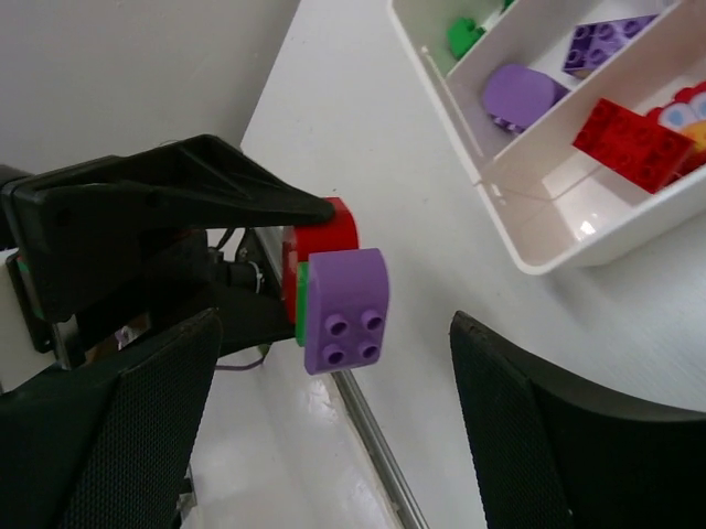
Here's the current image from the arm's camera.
Depth reading at the point at (132, 419)?
A: 90 millimeters
B: 134 millimeters

A

How much distance lies between the point at (23, 479) and the point at (132, 419), point to point?
A: 57 millimeters
B: 29 millimeters

B

is the point at (23, 479) nearer to camera compared to the point at (248, 244)
A: Yes
B: No

A

How far into the scene is the point at (612, 164), counting from the camera?
A: 951 millimeters
B: 252 millimeters
C: 490 millimeters

B

Distance of the point at (552, 257) from the lens?
A: 2796 millimeters
B: 1289 millimeters
C: 594 millimeters
D: 274 millimeters

D

Is the point at (447, 151) at a shallower depth than the point at (505, 327)?
A: Yes
B: No

B

